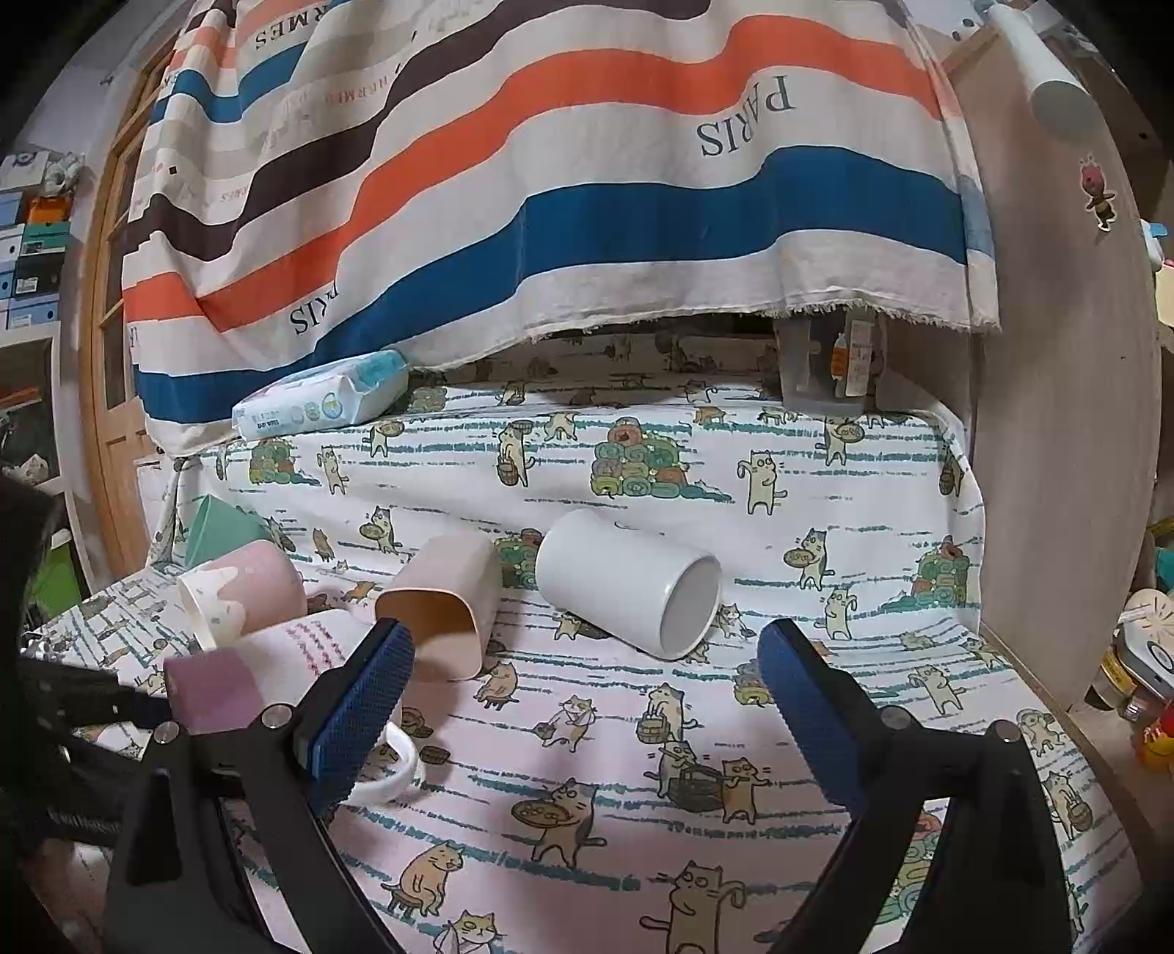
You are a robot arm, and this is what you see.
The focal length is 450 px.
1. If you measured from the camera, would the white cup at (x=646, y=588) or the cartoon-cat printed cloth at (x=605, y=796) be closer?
cartoon-cat printed cloth
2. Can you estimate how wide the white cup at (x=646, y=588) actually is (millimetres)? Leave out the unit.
71
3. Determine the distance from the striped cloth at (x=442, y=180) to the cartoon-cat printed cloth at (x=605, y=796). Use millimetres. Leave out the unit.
486
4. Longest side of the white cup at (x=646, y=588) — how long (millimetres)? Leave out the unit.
130
